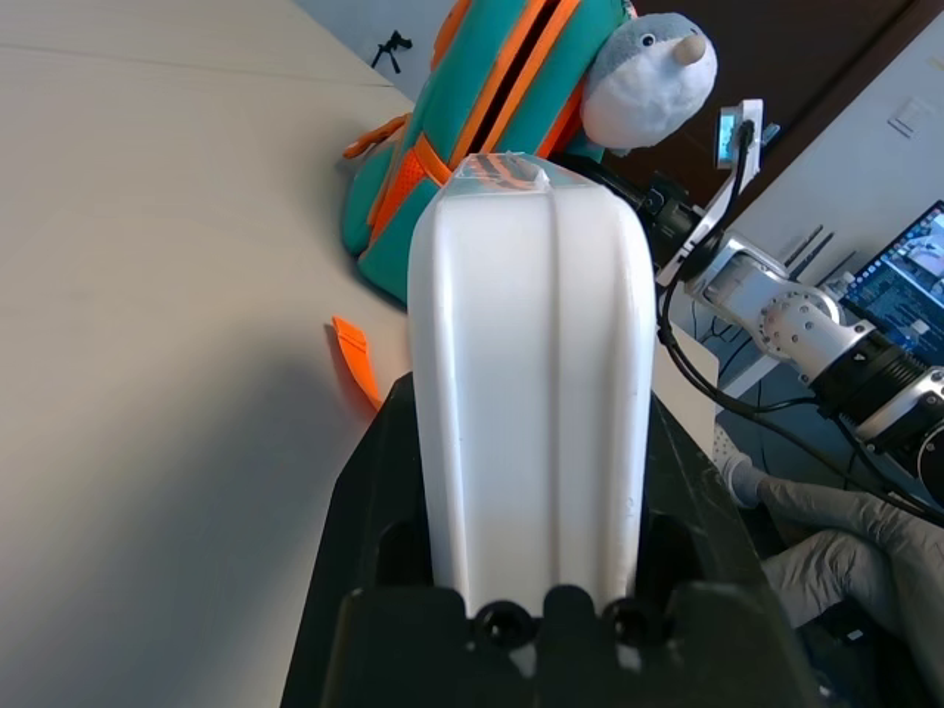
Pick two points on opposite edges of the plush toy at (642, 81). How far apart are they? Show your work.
Physical size ≈ 6.6 cm
Endpoints: (605, 44), (683, 122)
Apparent size = √((683 − 605)² + (122 − 44)²) = 110 px
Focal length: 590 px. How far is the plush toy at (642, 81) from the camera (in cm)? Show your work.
Depth = focal length × physical size / apparent size = 590 × 6.6 / 110 = 35.4 cm
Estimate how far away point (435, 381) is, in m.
0.069
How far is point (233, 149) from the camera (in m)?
0.431
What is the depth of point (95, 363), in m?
0.247
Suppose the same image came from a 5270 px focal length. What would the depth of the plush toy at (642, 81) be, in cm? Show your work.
Depth = focal length × physical size / apparent size = 5270 × 6.6 / 110 = 316.2 cm
